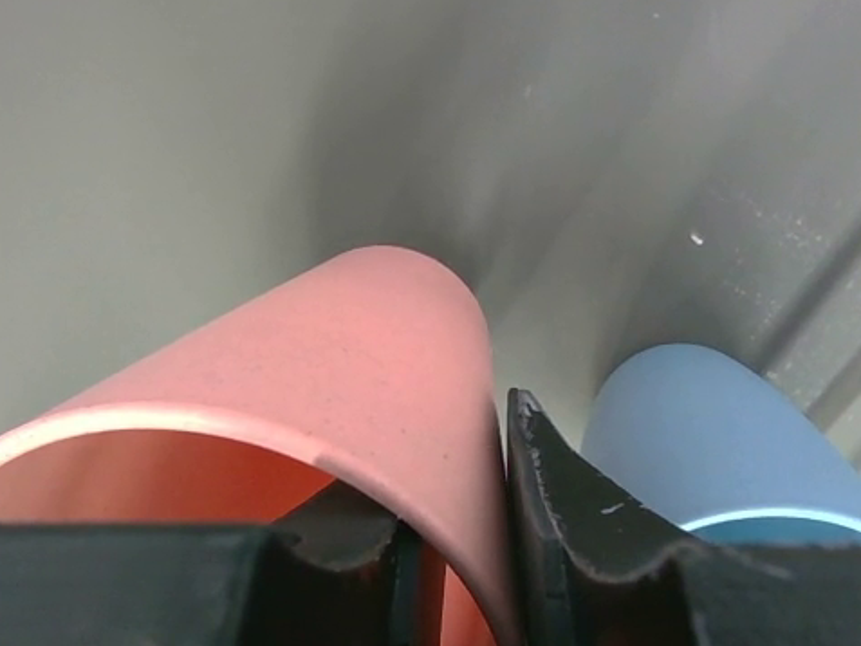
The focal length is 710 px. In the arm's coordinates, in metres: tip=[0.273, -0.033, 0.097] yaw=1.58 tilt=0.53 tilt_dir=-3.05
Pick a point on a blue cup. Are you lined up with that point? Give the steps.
Blue cup: pixel (726, 433)
Going straight down, the gripper lands at: (494, 291)
Error right in the image ≈ 0.054 m
Error up in the image ≈ -0.008 m
Image right, in the arm's axes = (cos(yaw), sin(yaw)) = (cos(1.58), sin(1.58)) = (-0.009, 1.000)
Image up, in the arm's axes = (-sin(yaw), cos(yaw)) = (-1.000, -0.009)
Move = error right * image right + error up * image up = 0.054 * (-0.009, 1.000) + (-0.008) * (-1.000, -0.009) = (0.008, 0.054) m
Goal = tip + move = (0.273, -0.033) + (0.008, 0.054) = (0.281, 0.021) m
Distance to move = sqrt(0.008^2 + 0.054^2) = 0.055 m
Lined up (within 0.02 m)? 0.055 >= 0.02, so no
